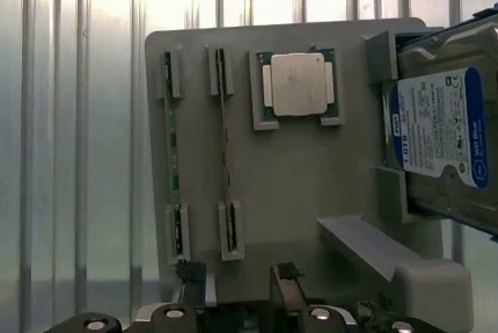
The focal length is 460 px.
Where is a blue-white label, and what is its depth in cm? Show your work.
Location: (437, 109)
Edge pixels: (433, 75), (440, 175)
Apparent span = √((440 - 433)² + (175 - 75)²) = 100 px
Real span ≈ 5.7 cm
Distance = focal length × real span / apparent span = 460 × 5.7 / 100 = 26.2 cm
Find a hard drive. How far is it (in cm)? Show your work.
Location: (480, 127)
Edge pixels: (479, 18), (487, 231)
Apparent span = √((487 - 479)² + (231 - 18)²) = 213 px
Real span ≈ 10.2 cm
Distance = focal length × real span / apparent span = 460 × 10.2 / 213 = 22.0 cm
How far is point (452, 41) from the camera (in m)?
0.235
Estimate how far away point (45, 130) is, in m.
0.327
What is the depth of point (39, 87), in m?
0.328
